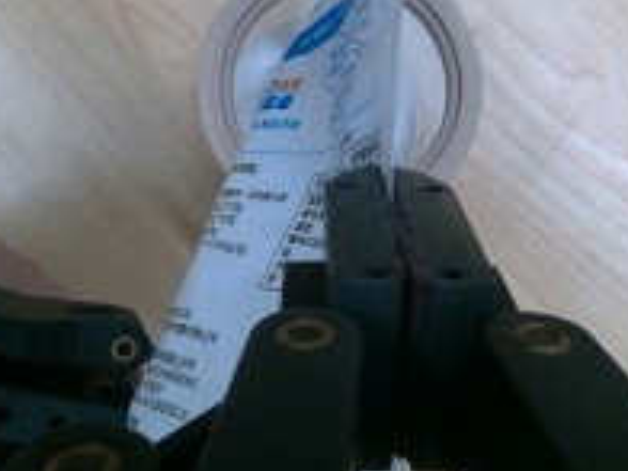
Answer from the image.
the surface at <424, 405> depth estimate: 3.3 in
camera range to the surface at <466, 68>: 7.5 in
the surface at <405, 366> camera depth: 3.3 in
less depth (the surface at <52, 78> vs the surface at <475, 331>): The surface at <475, 331>
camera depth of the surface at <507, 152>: 11.3 in
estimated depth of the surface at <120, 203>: 11.1 in
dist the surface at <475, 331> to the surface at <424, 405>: 0.4 in
